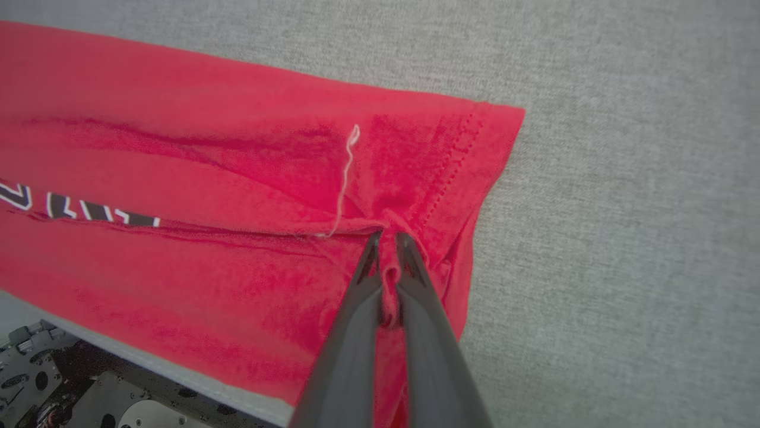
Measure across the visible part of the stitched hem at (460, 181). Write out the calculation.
Real size ≈ 1.8 cm
Opposite edges: (443, 174), (487, 193)
Size in the image = √((487 − 443)² + (193 − 174)²) = 48 px
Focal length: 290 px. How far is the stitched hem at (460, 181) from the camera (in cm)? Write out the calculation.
Distance from the camera = focal length × real size / size in the image = 290 × 1.8 / 48 = 10.9 cm
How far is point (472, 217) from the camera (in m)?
0.108
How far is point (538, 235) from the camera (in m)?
0.110
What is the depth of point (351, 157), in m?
0.110
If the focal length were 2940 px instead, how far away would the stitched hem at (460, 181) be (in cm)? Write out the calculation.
Distance from the camera = focal length × real size / size in the image = 2940 × 1.8 / 48 = 110.2 cm
